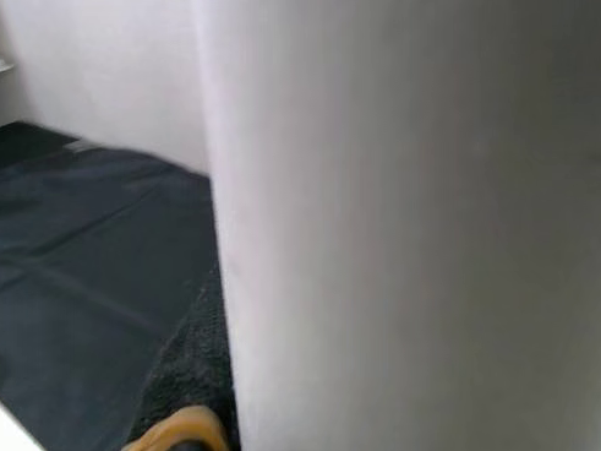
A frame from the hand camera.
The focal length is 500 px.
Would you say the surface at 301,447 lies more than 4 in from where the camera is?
No.

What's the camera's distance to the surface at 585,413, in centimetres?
About 5.8 cm.

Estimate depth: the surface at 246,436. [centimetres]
About 6.6 cm.

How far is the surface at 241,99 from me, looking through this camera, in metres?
About 0.050 m.

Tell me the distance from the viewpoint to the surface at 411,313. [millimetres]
About 51 mm.

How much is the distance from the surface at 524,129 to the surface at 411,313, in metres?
About 0.021 m.

